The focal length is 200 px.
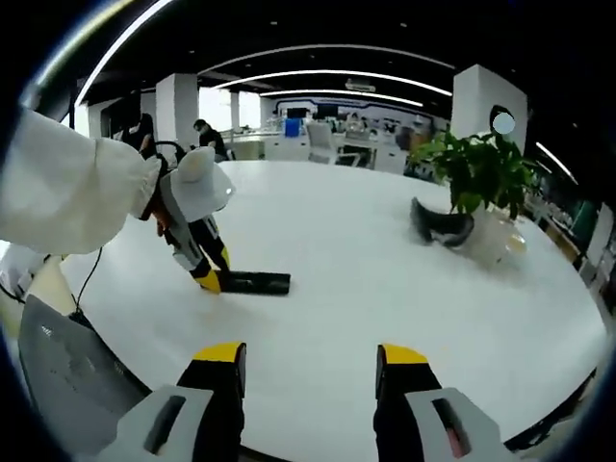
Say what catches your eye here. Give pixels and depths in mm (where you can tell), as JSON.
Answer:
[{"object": "white sleeve", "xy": [67, 188]}, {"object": "potted green plant", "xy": [476, 178], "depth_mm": 327}]

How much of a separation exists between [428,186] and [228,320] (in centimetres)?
103.6

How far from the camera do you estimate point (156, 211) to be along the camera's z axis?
0.626ft

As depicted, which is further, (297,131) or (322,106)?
(322,106)

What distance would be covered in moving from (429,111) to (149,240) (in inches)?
236.96

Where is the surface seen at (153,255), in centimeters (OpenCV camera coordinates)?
(-34.8, 1.8, 35.6)

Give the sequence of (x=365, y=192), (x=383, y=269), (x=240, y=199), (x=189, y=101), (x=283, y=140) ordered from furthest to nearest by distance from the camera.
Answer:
(x=189, y=101)
(x=283, y=140)
(x=365, y=192)
(x=240, y=199)
(x=383, y=269)

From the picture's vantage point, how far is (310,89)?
14.291ft

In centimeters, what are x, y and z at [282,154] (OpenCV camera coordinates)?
(-35.9, -122.8, 247.2)

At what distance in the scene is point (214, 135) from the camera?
2.095m

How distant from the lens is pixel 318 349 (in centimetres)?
22.5

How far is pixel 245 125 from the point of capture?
456.0 centimetres

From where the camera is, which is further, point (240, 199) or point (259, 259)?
point (240, 199)

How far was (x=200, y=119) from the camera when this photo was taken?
2023 millimetres

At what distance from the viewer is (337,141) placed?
243.4 cm

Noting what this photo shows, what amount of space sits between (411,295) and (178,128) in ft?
14.033

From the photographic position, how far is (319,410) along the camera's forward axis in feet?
0.527

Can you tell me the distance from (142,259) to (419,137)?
3.265m
